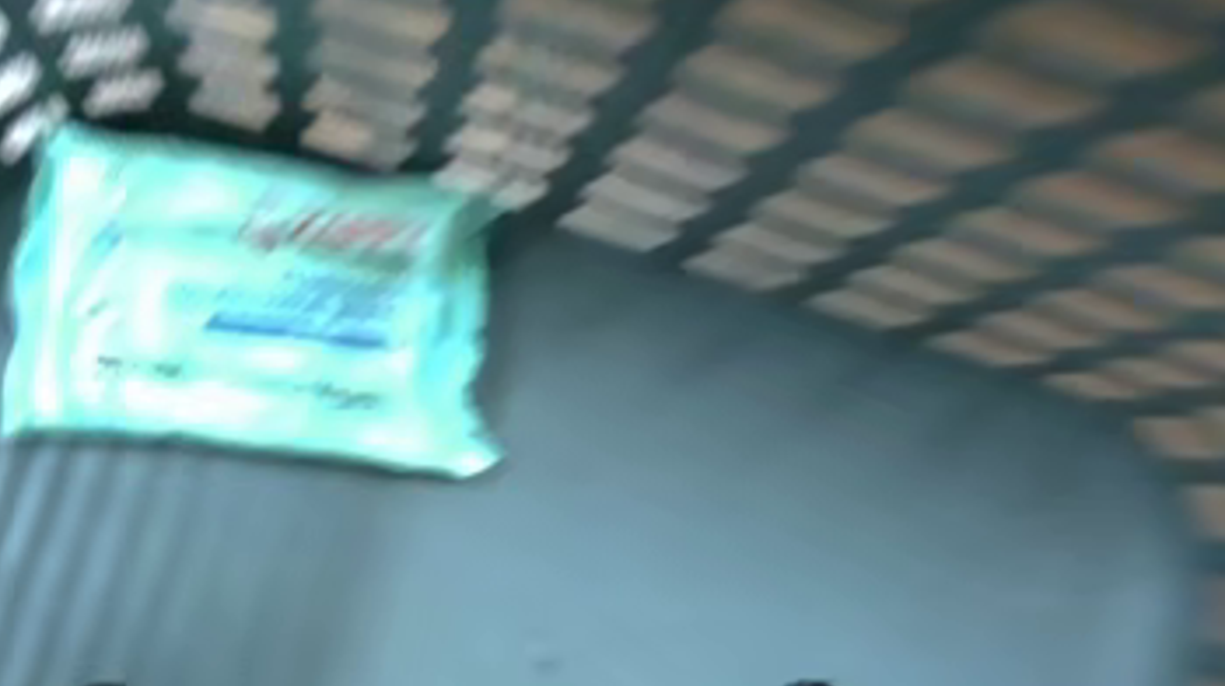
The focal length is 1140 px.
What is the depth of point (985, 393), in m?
0.33
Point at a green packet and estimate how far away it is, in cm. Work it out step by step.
Location: (246, 288)
Opposite edges: (12, 278), (486, 320)
Size in the image = √((486 − 12)² + (320 − 278)²) = 476 px
Real size ≈ 12.1 cm
Distance = focal length × real size ÷ size in the image = 1140 × 12.1 ÷ 476 = 29.0 cm
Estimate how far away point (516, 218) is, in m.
0.32
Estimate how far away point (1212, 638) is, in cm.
32.4
